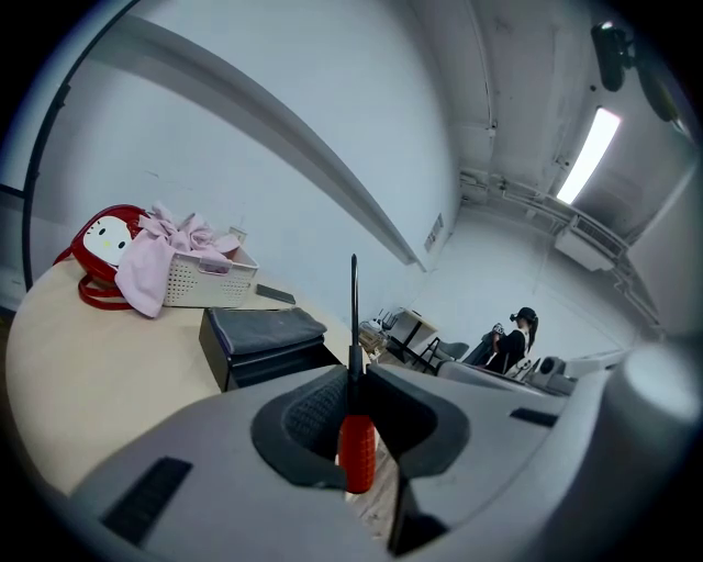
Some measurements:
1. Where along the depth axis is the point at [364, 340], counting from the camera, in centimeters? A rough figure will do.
The depth is 198 centimeters.
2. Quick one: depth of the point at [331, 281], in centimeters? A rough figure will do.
Estimated at 141 centimeters.
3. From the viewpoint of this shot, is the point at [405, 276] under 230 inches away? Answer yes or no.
Yes.
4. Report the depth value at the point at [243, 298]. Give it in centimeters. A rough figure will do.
Close to 42 centimeters.
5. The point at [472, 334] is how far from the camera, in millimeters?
Close to 2230 millimeters.
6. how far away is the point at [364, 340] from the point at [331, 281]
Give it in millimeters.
Roughly 984 millimeters in a straight line.
